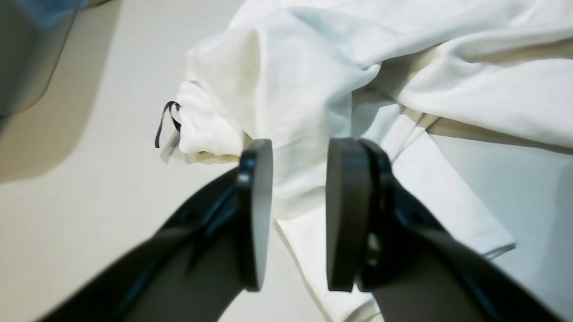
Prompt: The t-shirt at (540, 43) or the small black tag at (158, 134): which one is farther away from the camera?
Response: small black tag

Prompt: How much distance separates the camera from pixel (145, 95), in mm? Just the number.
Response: 438

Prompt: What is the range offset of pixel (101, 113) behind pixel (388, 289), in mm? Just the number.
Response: 353

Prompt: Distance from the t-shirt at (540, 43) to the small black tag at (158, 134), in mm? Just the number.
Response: 338

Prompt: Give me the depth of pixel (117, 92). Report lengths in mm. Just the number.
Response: 461

